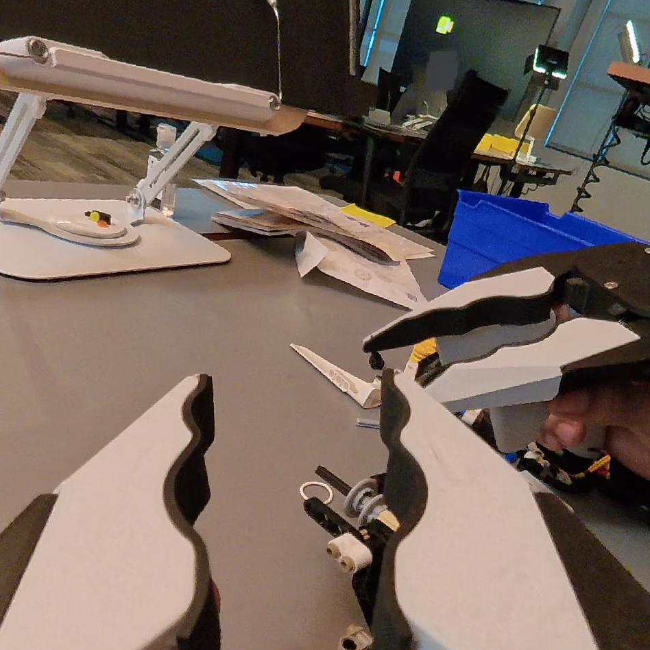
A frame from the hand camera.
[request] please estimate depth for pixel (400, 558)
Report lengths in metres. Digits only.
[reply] 0.076
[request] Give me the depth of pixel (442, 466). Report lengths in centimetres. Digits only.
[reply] 9.6
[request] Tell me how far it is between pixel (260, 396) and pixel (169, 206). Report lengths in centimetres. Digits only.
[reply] 35.4
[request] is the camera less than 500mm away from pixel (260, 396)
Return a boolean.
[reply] True
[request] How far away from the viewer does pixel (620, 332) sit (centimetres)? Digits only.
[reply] 24.4
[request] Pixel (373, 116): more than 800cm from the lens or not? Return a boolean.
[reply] False
